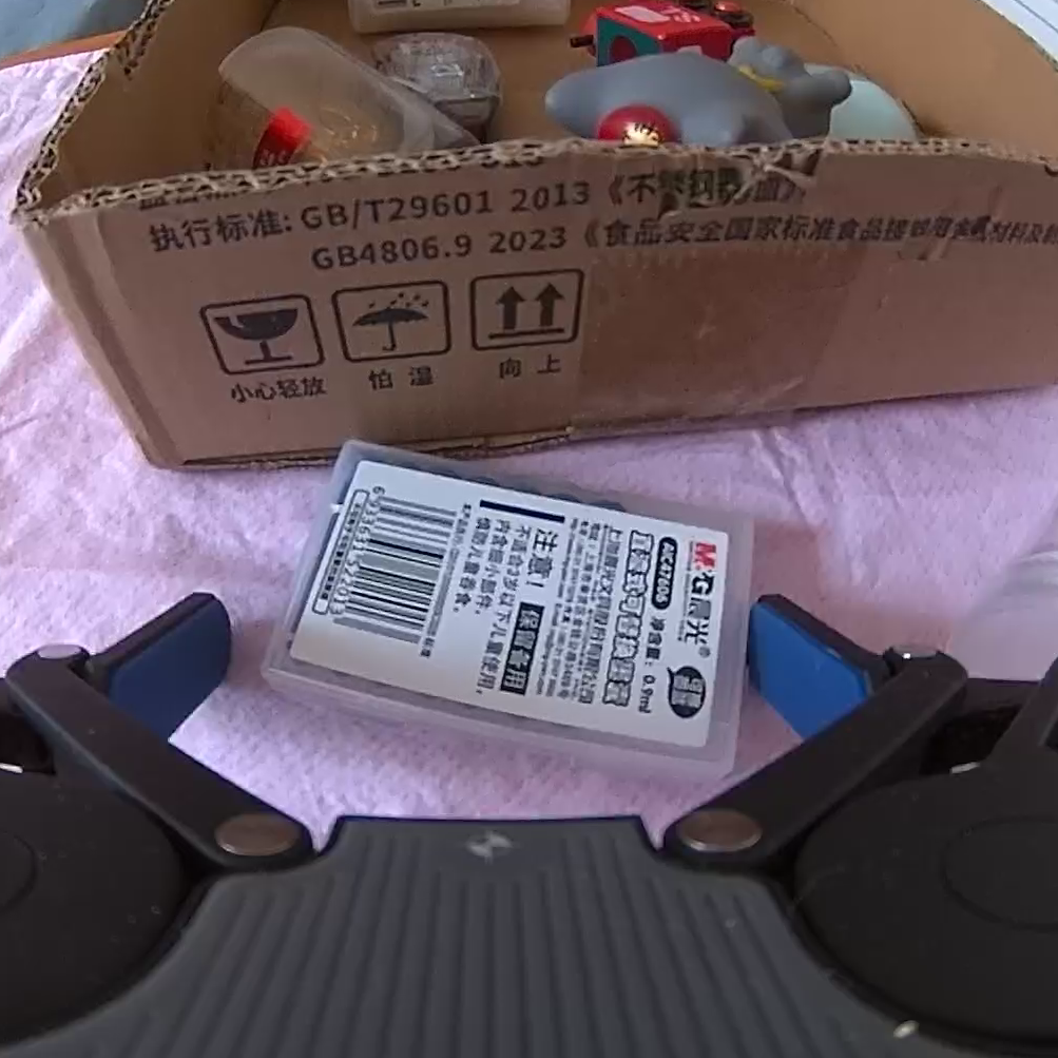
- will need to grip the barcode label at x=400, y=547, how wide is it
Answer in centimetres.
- About 1.8 centimetres, judging by the image.
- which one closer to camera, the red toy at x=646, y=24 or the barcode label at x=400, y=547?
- The barcode label.
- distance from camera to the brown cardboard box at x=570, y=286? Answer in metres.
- The depth is 0.138 metres.
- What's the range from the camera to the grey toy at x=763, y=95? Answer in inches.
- Depth: 6.3 inches.
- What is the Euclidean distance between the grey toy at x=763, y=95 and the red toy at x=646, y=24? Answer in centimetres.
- Just about 7.4 centimetres.
